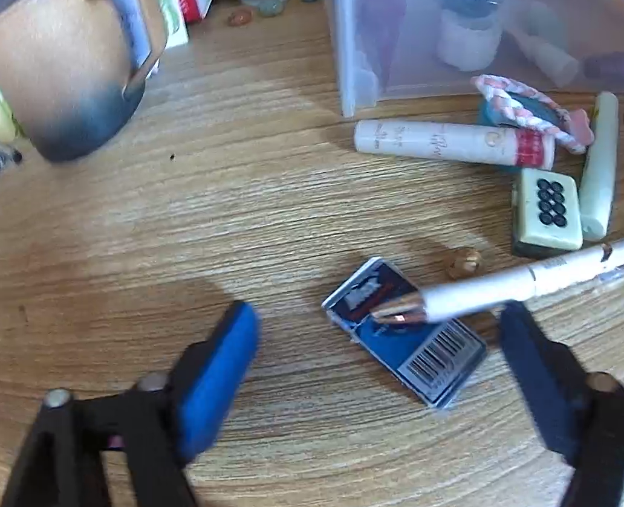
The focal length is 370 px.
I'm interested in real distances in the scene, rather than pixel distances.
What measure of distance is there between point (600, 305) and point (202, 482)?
0.16 metres

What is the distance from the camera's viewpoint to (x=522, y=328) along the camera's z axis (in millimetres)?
87

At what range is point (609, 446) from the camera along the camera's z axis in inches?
1.76

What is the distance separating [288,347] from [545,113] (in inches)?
5.97

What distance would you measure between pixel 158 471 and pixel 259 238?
0.337 feet

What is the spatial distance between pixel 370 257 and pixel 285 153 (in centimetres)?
6.7

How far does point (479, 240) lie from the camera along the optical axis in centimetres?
13.3

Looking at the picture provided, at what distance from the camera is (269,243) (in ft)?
0.48

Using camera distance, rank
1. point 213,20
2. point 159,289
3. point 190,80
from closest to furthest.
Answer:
point 159,289 < point 190,80 < point 213,20

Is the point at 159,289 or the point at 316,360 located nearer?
the point at 316,360

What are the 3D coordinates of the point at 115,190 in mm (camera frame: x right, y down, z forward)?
(-103, -29, 172)

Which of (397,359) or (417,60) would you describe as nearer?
(397,359)

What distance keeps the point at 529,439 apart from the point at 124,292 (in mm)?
160

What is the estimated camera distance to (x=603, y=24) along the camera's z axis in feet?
0.39

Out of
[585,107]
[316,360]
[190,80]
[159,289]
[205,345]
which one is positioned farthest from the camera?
[190,80]

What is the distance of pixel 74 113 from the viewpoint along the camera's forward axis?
16.2 centimetres

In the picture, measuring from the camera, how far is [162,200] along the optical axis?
0.16 m

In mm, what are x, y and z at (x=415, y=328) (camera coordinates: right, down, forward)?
(32, 24, 112)

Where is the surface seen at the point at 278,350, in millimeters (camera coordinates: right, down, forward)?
(-12, 33, 124)

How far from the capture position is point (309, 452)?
4.15 inches

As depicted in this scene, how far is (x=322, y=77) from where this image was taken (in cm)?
19.6

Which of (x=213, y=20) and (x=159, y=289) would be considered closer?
(x=159, y=289)

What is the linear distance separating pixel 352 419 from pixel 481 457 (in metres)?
0.04
